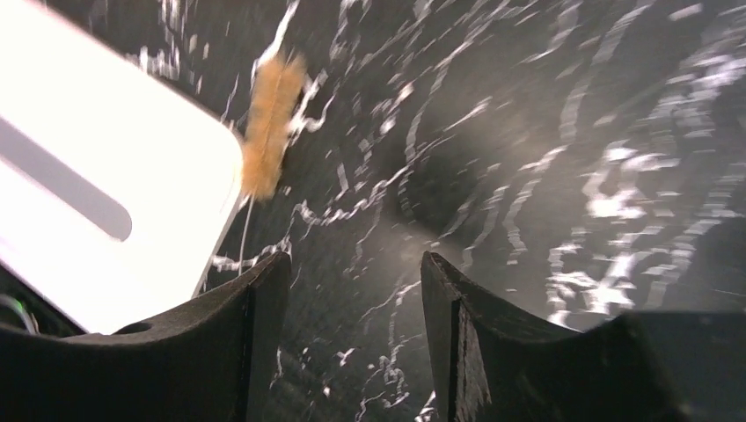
What is the lateral distance, with direction, from the gripper tips to the tan bristle brush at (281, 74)?
The side-to-side move that centers the gripper on the tan bristle brush is 47 mm to the left.
What is the depth gap between the gripper fingertips and the tan bristle brush, along the approach direction only?
Along where the gripper points, the separation between its tips and the tan bristle brush is 132 mm.
